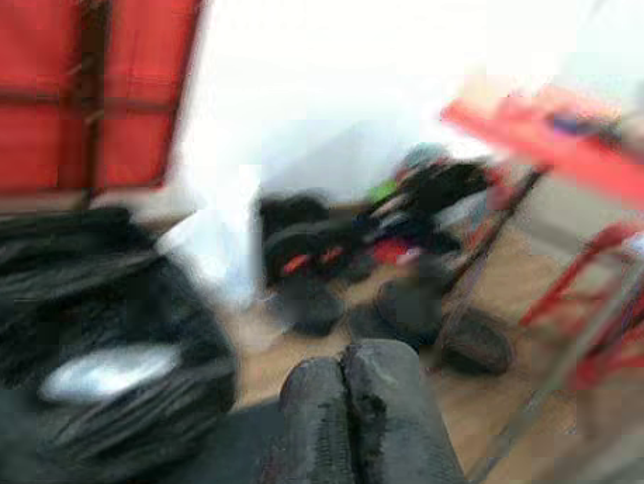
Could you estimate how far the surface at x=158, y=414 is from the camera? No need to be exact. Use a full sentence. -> The estimated depth of the surface at x=158, y=414 from the camera is 35 in.
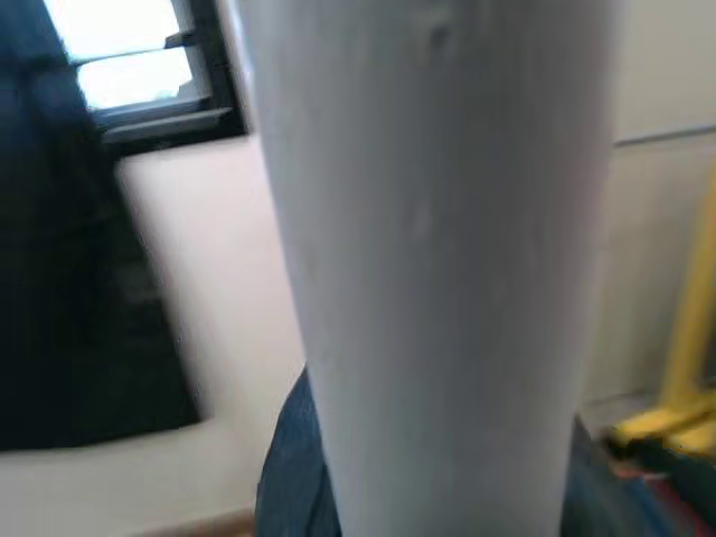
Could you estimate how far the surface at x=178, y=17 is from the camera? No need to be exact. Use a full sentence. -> The estimated depth of the surface at x=178, y=17 from the camera is 24 in.
